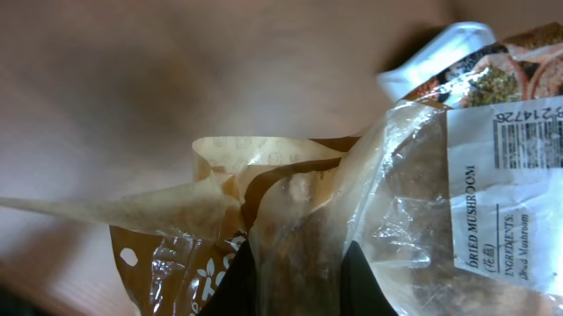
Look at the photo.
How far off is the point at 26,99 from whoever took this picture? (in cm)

31.8 centimetres

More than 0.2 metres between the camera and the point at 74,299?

yes

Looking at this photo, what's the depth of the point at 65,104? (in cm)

33.0 centimetres

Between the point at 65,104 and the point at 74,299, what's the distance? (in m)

0.267 metres

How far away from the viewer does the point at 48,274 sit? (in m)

0.371 metres

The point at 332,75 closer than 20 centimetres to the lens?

no

